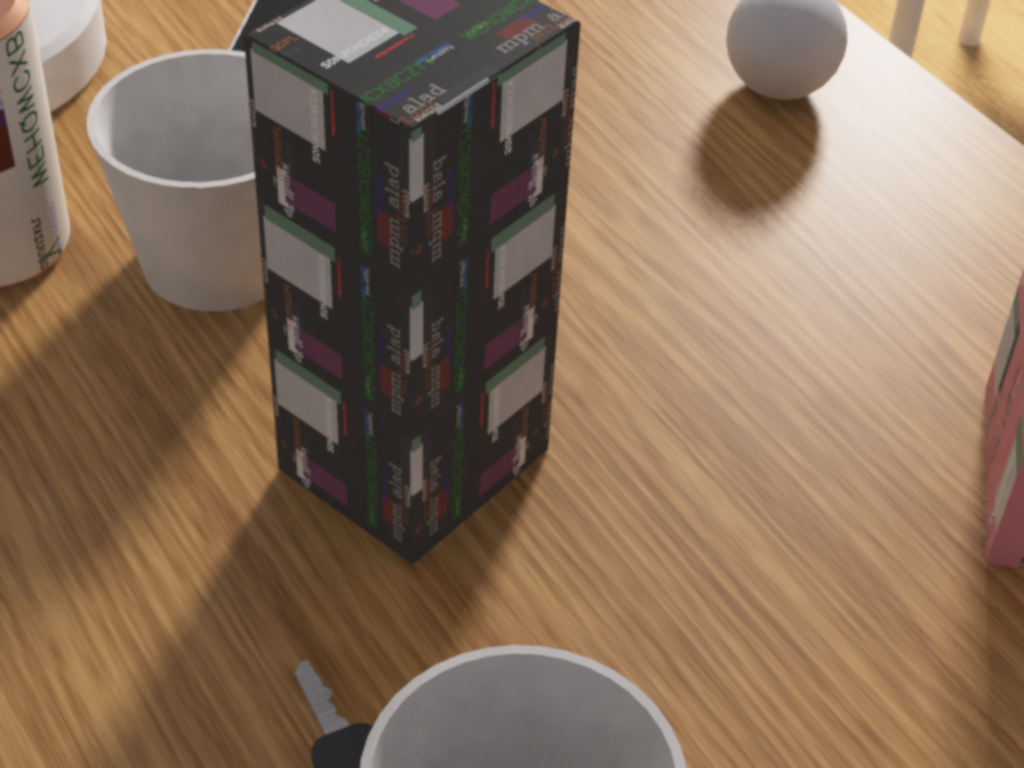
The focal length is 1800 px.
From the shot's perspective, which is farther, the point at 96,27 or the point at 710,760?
the point at 96,27

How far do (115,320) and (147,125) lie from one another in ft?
0.269

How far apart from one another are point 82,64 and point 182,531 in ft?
0.914

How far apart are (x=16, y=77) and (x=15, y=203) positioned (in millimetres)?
56

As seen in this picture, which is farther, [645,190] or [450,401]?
[645,190]

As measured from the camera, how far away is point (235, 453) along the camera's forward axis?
685 millimetres

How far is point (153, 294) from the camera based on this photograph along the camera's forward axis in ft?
2.448

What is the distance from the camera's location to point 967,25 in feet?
7.371

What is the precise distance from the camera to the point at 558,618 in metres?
0.635

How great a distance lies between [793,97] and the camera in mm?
844

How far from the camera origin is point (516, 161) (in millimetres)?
566

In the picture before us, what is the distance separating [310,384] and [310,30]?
0.446ft

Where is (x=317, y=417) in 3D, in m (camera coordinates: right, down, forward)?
(-0.069, 0.012, 0.637)

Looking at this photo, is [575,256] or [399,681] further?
[575,256]

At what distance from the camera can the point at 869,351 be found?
29.06 inches

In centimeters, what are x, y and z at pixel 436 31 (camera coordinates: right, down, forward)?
(-2.3, -10.7, 54.7)

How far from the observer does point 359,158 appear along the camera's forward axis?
536 mm
